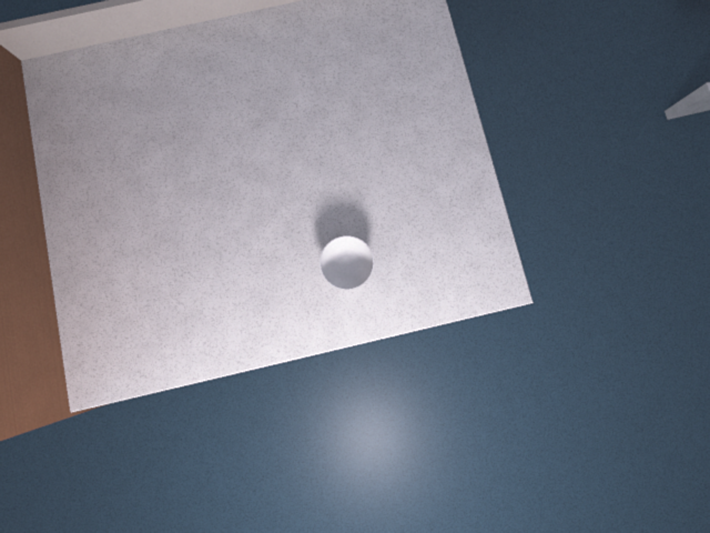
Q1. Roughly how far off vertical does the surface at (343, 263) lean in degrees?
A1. 90

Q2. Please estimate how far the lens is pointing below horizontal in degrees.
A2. 83

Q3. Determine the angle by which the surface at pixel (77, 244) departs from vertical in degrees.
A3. 90

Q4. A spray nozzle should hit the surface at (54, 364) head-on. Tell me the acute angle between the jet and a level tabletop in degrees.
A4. 0

